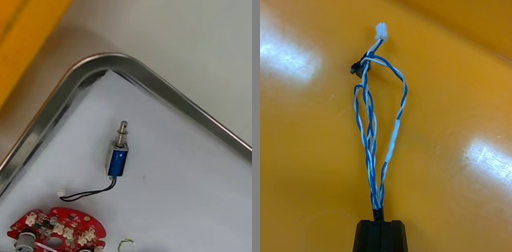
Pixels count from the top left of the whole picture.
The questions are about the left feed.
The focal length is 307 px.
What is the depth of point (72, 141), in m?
0.27
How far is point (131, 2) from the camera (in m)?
0.23
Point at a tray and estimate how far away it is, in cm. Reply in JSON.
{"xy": [202, 117], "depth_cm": 24.9}
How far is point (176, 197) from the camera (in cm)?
31.9
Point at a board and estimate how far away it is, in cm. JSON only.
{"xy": [58, 234], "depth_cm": 29.8}
